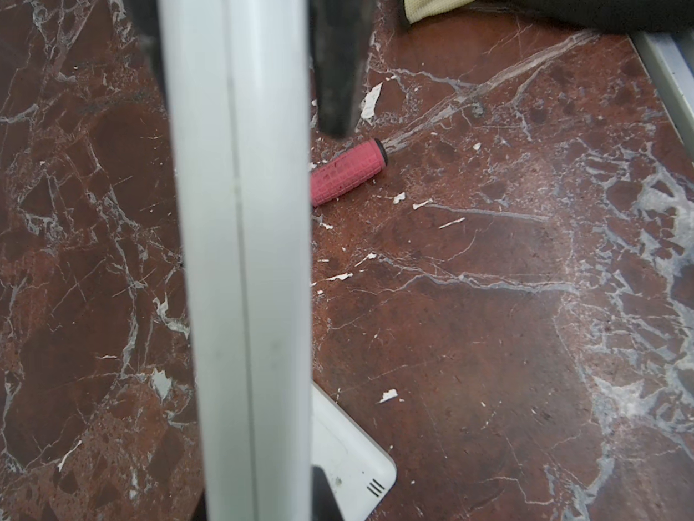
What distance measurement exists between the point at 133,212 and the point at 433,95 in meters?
0.24

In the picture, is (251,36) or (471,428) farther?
(471,428)

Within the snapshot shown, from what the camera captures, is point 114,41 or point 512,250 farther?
point 114,41

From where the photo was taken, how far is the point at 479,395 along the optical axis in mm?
223

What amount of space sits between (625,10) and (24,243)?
0.47m

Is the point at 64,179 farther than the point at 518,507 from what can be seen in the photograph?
Yes

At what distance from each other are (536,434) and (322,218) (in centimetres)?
16.8

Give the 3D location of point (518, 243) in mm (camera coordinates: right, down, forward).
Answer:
(96, -9, 243)

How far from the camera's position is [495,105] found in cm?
26.9

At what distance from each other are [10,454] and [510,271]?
1.256 ft

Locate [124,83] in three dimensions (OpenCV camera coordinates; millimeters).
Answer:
(-213, -159, 329)

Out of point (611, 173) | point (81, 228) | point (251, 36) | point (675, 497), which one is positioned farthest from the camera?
point (81, 228)

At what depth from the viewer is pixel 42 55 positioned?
363 mm

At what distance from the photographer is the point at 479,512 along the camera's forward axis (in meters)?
0.21

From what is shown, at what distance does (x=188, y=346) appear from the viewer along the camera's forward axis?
0.822ft

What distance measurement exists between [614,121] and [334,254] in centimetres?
17.5

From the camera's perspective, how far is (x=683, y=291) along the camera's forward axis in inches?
8.92

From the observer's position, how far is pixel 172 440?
23.4 cm

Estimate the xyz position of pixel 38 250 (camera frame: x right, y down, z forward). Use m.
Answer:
(-0.280, -0.009, 0.292)

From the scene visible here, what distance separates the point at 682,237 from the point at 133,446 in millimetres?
346

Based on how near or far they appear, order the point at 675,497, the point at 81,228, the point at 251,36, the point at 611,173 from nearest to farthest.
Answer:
the point at 251,36 → the point at 675,497 → the point at 611,173 → the point at 81,228

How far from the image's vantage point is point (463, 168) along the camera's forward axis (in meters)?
0.26

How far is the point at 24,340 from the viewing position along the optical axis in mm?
270
